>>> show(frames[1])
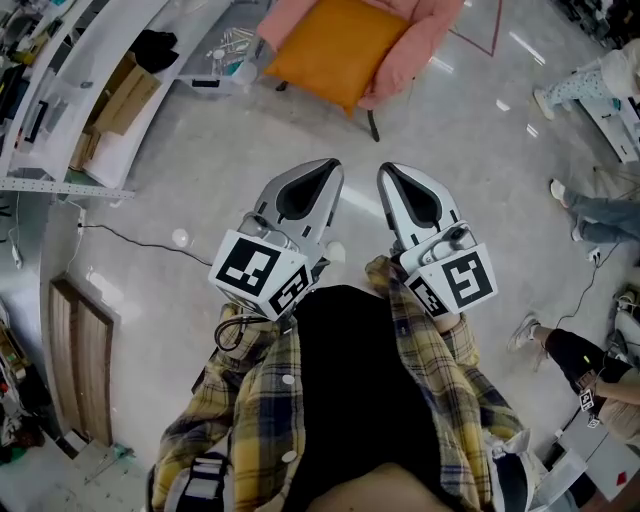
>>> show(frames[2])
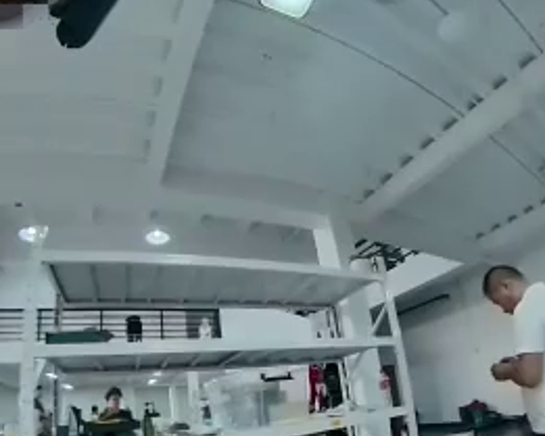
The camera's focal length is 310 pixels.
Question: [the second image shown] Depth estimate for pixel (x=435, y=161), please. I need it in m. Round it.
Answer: The image puts pixel (x=435, y=161) at a depth of 2.5 m.

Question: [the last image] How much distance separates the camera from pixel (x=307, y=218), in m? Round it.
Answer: From where the picture was taken, pixel (x=307, y=218) is about 2.8 m away.

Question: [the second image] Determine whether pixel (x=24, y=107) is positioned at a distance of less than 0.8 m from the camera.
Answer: Nope.

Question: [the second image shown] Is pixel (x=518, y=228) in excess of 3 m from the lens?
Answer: Yep.

